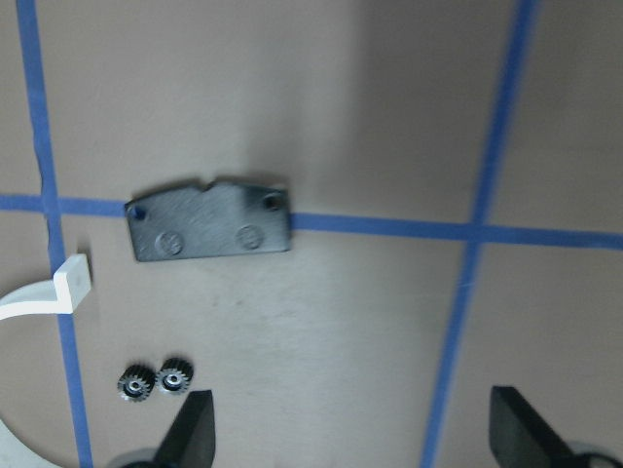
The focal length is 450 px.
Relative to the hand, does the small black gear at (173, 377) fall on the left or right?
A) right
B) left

B

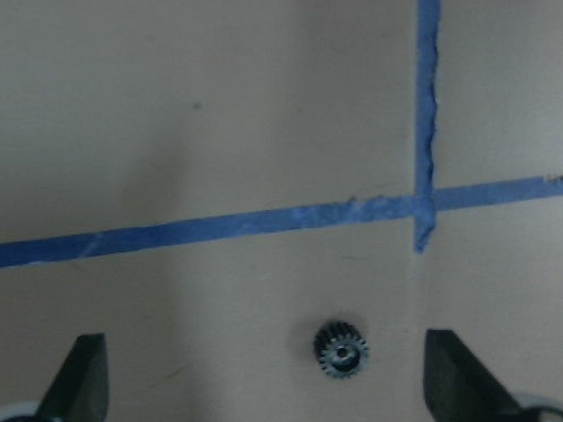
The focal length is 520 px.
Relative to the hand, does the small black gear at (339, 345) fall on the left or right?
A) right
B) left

A

